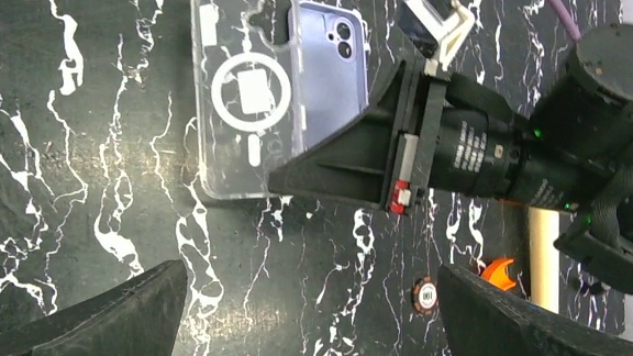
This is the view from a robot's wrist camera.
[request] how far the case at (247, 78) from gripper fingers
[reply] about 0.214m
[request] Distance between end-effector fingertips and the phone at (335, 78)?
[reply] about 0.286m
